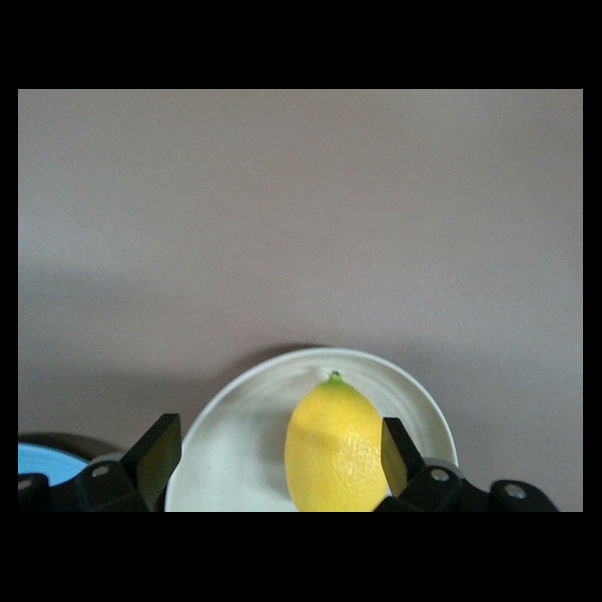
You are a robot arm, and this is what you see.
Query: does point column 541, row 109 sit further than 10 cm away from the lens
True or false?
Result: True.
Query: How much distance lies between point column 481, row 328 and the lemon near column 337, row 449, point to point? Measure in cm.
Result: About 16.2 cm apart.
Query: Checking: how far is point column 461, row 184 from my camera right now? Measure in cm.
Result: It's about 26.6 cm away.
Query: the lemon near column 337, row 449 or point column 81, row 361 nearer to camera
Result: Going with the lemon near column 337, row 449.
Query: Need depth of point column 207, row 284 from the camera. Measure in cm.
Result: Close to 22.9 cm.
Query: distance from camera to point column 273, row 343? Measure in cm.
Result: Maybe 23.8 cm.
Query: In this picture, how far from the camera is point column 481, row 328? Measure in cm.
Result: Close to 26.9 cm.
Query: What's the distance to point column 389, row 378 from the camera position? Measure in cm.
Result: Its depth is about 22.8 cm.
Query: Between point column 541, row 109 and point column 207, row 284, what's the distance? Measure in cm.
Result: My estimate is 30.5 cm.
